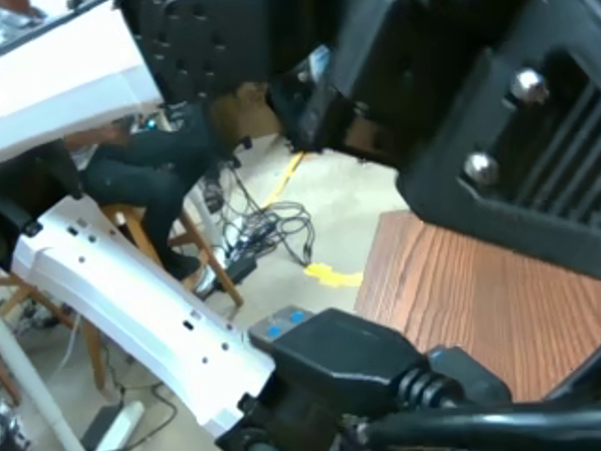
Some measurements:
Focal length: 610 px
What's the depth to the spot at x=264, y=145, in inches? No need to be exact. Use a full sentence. From the viewpoint of this photo, the spot at x=264, y=145 is 175 in away.
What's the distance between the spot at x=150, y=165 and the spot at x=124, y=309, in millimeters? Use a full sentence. The Euclidean distance from the spot at x=150, y=165 to the spot at x=124, y=309 measures 1734 mm.
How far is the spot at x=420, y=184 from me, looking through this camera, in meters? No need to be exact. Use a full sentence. The camera is separated from the spot at x=420, y=184 by 0.16 m.
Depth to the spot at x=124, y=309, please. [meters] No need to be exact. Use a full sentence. From where the picture was taken, the spot at x=124, y=309 is about 0.41 m away.
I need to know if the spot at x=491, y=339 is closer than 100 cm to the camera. yes
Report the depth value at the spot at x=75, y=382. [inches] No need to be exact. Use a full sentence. The depth of the spot at x=75, y=382 is 91 in.
